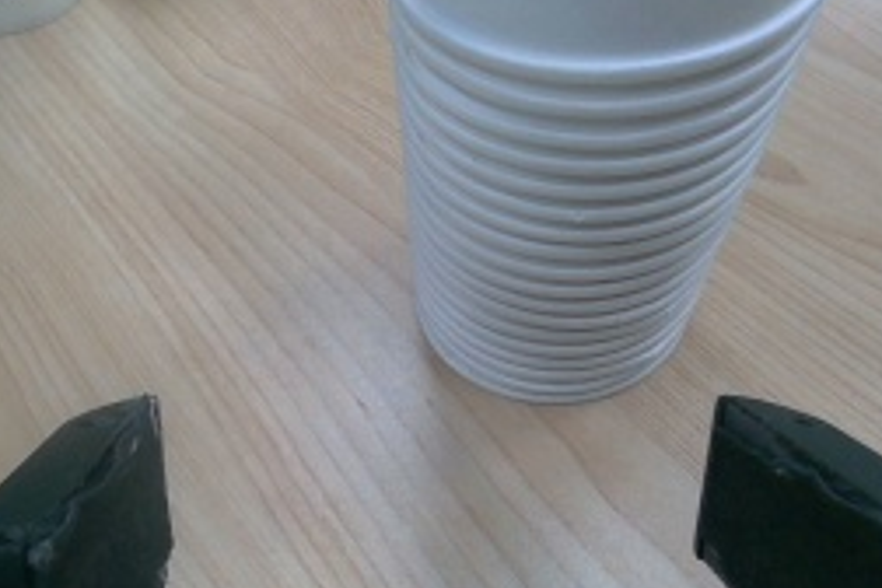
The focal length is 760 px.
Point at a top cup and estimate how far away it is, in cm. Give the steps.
Pixel: (624, 33)
Opposite edges: (421, 33), (789, 33)
Size in the image = 789 - 421 = 368 px
Physical size ≈ 5.5 cm
Depth = focal length × physical size / size in the image = 760 × 5.5 / 368 = 11.4 cm
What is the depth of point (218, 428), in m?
0.196
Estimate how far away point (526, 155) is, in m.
0.126
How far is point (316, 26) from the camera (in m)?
0.279
